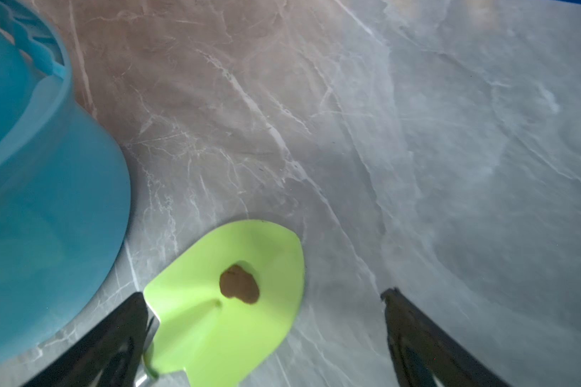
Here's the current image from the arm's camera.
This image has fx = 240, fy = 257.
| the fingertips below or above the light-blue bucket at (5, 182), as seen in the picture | below |
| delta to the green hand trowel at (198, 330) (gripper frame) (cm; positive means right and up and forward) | [-4, -6, +3] |
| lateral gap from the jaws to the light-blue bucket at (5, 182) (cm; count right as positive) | -8 |
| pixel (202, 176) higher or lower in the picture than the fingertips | higher |
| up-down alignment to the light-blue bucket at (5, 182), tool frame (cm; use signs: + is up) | +5 |
